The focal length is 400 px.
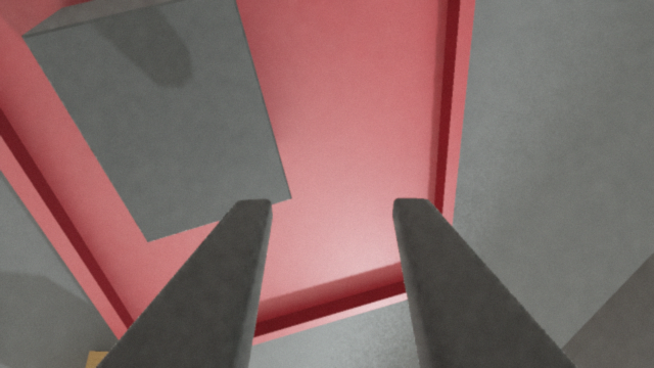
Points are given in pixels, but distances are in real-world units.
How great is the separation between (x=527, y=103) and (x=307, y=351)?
6.27 inches

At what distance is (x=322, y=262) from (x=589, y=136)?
0.131 metres

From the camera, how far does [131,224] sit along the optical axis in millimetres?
139

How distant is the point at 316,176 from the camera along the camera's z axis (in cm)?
14.9

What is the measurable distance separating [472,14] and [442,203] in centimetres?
7.3

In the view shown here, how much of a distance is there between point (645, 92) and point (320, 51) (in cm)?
14.8

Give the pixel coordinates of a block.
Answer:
(165,105)

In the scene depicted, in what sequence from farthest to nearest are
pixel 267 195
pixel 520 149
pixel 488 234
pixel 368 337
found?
pixel 368 337 > pixel 488 234 > pixel 520 149 > pixel 267 195

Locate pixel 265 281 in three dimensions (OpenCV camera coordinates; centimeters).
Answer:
(-2.6, 4.2, 17.1)

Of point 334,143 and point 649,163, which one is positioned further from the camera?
point 649,163

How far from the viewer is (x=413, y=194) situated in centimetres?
16.6

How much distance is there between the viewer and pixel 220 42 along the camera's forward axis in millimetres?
86

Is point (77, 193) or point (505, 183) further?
point (505, 183)

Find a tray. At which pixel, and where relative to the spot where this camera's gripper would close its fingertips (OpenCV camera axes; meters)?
(335, 137), offset (0.002, -0.022, 0.046)

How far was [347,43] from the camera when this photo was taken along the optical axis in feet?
0.408

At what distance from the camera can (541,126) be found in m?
0.168

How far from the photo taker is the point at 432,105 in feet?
0.476

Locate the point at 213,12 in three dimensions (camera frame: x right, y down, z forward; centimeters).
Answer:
(-2.4, -3.5, 8.3)

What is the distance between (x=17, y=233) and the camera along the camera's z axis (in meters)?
0.133
